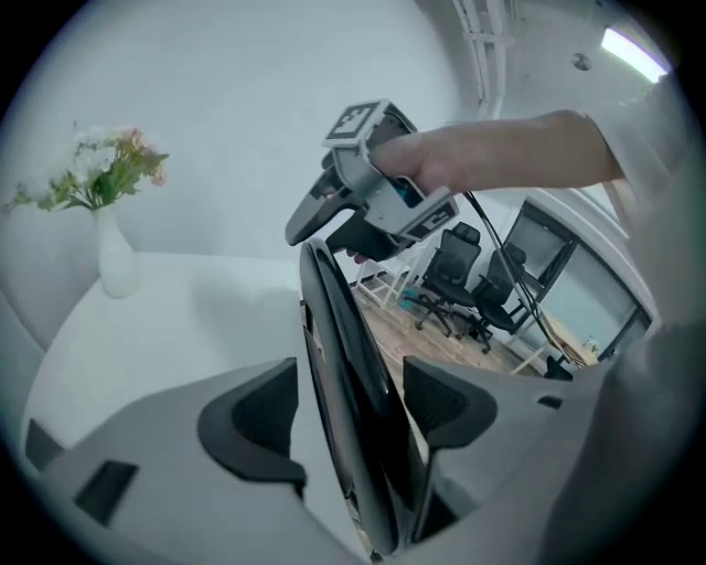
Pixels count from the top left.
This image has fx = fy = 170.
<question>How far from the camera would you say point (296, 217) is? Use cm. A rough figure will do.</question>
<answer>18</answer>
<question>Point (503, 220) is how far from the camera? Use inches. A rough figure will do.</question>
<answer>63</answer>
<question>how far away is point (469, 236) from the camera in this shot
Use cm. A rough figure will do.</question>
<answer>172</answer>
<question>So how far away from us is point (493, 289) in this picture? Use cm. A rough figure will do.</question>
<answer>169</answer>
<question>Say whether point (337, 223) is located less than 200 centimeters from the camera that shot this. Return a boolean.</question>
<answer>true</answer>
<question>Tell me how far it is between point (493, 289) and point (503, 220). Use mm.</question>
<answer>889</answer>
